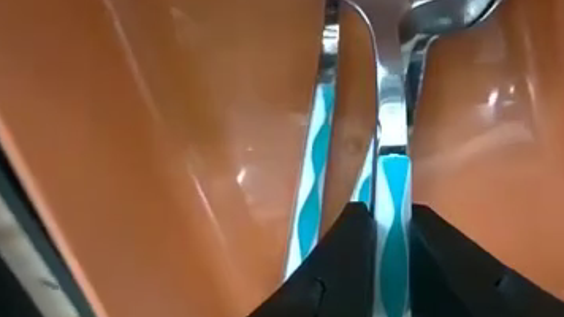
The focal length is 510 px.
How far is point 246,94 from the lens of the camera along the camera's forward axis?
0.16 metres

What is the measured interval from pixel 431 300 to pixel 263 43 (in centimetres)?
9.9

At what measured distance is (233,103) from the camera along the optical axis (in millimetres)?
161

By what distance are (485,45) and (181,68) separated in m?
0.09

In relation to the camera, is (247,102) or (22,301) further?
(22,301)

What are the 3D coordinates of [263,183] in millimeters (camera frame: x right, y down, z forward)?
(-5, 8, 169)

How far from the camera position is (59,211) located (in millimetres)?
131

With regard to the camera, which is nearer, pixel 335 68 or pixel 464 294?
pixel 464 294

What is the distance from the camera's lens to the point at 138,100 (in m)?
0.16

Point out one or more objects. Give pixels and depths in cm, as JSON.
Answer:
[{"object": "pale teal-striped handle", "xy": [388, 274], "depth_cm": 8.9}]

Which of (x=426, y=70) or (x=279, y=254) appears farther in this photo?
(x=279, y=254)

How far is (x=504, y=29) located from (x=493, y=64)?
1.0cm

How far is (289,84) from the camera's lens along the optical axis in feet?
0.51

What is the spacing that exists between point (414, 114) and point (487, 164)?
0.03 metres

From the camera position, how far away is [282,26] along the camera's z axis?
14.9cm

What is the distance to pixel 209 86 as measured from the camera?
16.1cm

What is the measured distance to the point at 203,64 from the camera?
0.520 feet

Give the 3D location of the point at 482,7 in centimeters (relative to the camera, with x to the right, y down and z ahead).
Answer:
(5.2, -4.0, 12.8)
